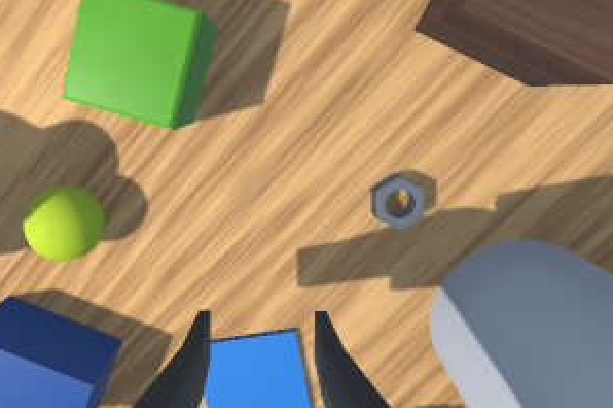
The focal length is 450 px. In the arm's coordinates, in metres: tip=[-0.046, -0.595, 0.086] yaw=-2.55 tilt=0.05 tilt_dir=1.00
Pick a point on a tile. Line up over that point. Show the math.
Tile: pixel (256, 384)
Spot straight below the gripper: (267, 280)
Error right in the image ≈ -0.005 m
Error up in the image ≈ -0.051 m
Image right, in the arm's axes = (cos(yaw), sin(yaw)) = (cos(-2.55), sin(-2.55)) = (-0.830, -0.558)
Image up, in the arm's axes = (-sin(yaw), cos(yaw)) = (0.558, -0.830)
Move = error right × image right + error up × image up = -0.005 × (-0.830, -0.558) + (-0.051) × (0.558, -0.830) = (-0.024, 0.045) m
Goal = tip + move = (-0.046, -0.595) + (-0.024, 0.045) = (-0.070, -0.550) m
Distance to move = √((-0.024)² + 0.045²) = 0.051 m
Lined up already (within 0.02 m)? 0.051 ≥ 0.02, so no
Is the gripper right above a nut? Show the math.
Nut: pixel (404, 213)
Spot straight below the gripper: (267, 280)
Error right in the image ≈ 0.058 m
Error up in the image ≈ 0.034 m
Image right, in the arm's axes = (cos(yaw), sin(yaw)) = (cos(-2.55), sin(-2.55)) = (-0.830, -0.558)
Image up, in the arm's axes = (-sin(yaw), cos(yaw)) = (0.558, -0.830)
Move = error right × image right + error up × image up = 0.058 × (-0.830, -0.558) + 0.034 × (0.558, -0.830) = (-0.029, -0.061) m
Goal = tip + move = (-0.046, -0.595) + (-0.029, -0.061) = (-0.075, -0.656) m
Distance to move = √((-0.029)² + (-0.061)²) = 0.068 m
Lined up (within 0.02 m)? 0.068 ≥ 0.02, so no
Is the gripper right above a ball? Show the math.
Ball: pixel (64, 223)
Spot straight below the gripper: (267, 280)
Error right in the image ≈ -0.077 m
Error up in the image ≈ 0.034 m
Image right, in the arm's axes = (cos(yaw), sin(yaw)) = (cos(-2.55), sin(-2.55)) = (-0.830, -0.558)
Image up, in the arm's axes = (-sin(yaw), cos(yaw)) = (0.558, -0.830)
Move = error right × image right + error up × image up = -0.077 × (-0.830, -0.558) + 0.034 × (0.558, -0.830) = (0.083, 0.015) m
Goal = tip + move = (-0.046, -0.595) + (0.083, 0.015) = (0.037, -0.580) m
Distance to move = √(0.083² + 0.015²) = 0.084 m
Lined up (within 0.02 m)? 0.084 ≥ 0.02, so no
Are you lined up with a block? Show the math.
Block: pixel (29, 378)
Spot straight below the gripper: (267, 280)
Error right in the image ≈ -0.095 m
Error up in the image ≈ -0.030 m
Image right, in the arm's axes = (cos(yaw), sin(yaw)) = (cos(-2.55), sin(-2.55)) = (-0.830, -0.558)
Image up, in the arm's axes = (-sin(yaw), cos(yaw)) = (0.558, -0.830)
Move = error right × image right + error up × image up = -0.095 × (-0.830, -0.558) + (-0.030) × (0.558, -0.830) = (0.062, 0.078) m
Goal = tip + move = (-0.046, -0.595) + (0.062, 0.078) = (0.016, -0.517) m
Distance to move = √(0.062² + 0.078²) = 0.100 m
Lined up (within 0.02 m)? 0.100 ≥ 0.02, so no
